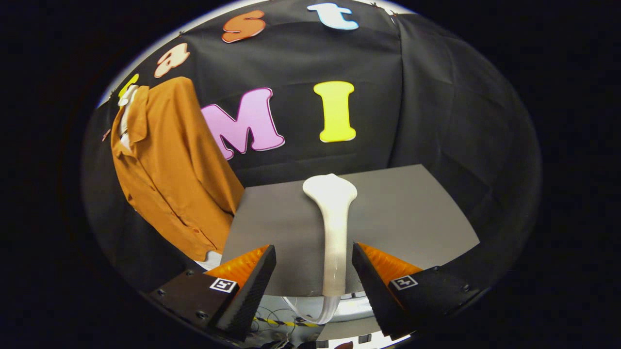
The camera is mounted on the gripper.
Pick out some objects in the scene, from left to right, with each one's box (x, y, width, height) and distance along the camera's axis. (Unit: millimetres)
pink letter: [201, 88, 84, 72]; 566 mm
white plastic handle: [283, 174, 75, 150]; 291 mm
yellow letter: [313, 81, 43, 62]; 553 mm

